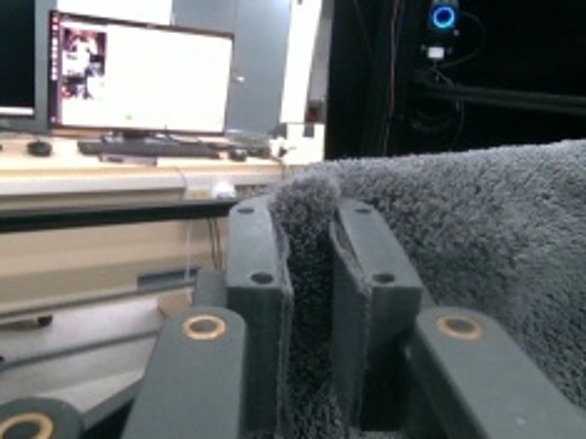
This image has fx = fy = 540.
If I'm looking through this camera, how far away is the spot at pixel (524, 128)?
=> Somewhere near 140.7 cm.
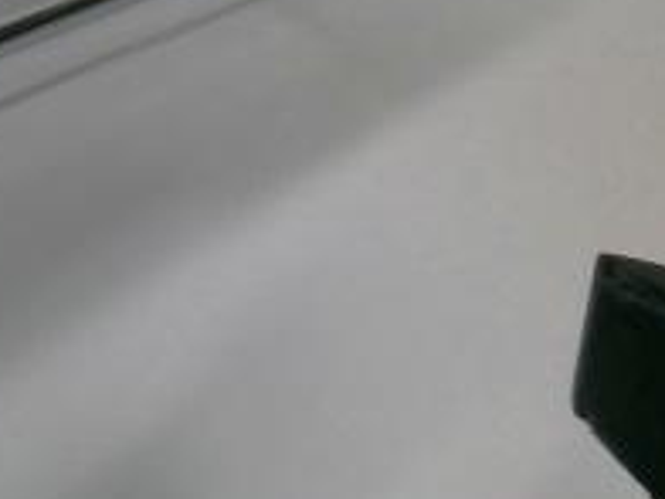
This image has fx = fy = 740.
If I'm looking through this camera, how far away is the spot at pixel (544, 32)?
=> Somewhere near 27.9 cm.
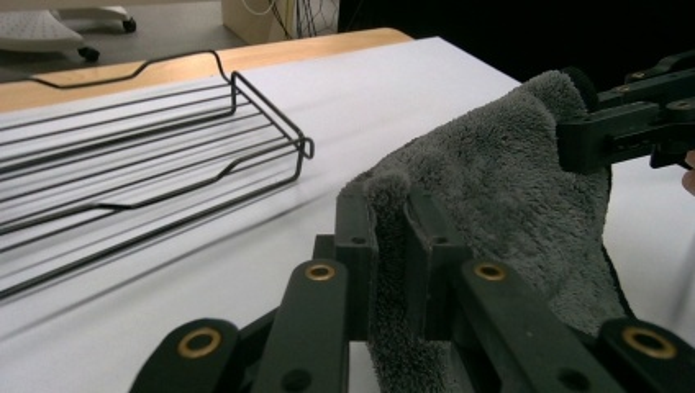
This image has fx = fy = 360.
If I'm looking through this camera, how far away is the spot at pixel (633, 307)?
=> Somewhere near 25.6 cm.
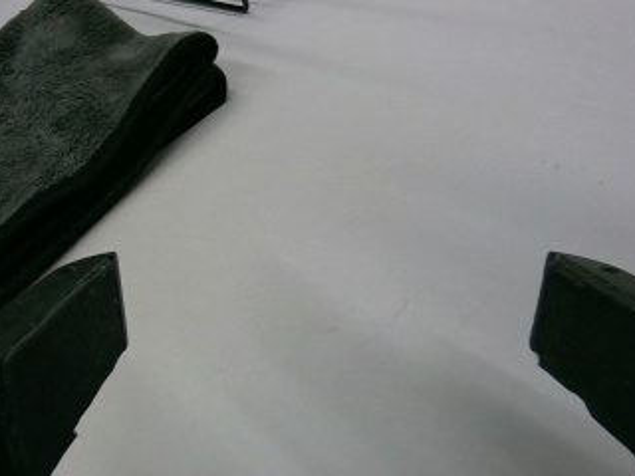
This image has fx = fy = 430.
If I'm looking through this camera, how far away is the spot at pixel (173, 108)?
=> Somewhere near 21.5 cm.
